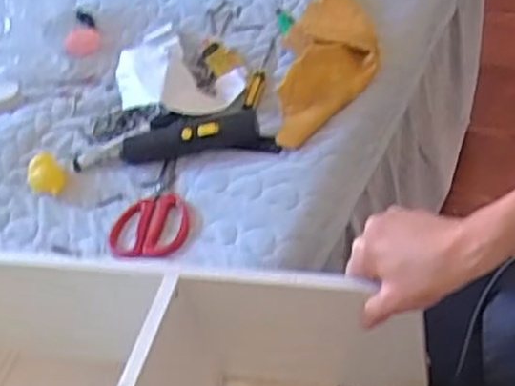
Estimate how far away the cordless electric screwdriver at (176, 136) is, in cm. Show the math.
Edge pixels: (74, 158), (275, 139)
Actual size parallel to the image plane ≈ 23.3 cm
Size in the image = √((275 - 74)² + (158 - 139)²) = 202 px
Focal length ≈ 770 px
Distance = focal length × actual size / size in the image = 770 × 23.3 / 202 = 88.8 cm
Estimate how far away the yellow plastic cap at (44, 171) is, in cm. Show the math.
Edge pixels: (47, 151), (47, 195)
Actual size parallel to the image plane ≈ 5.0 cm
Size in the image = 195 - 151 = 44 px
Distance = focal length × actual size / size in the image = 770 × 5.0 / 44 = 87.5 cm
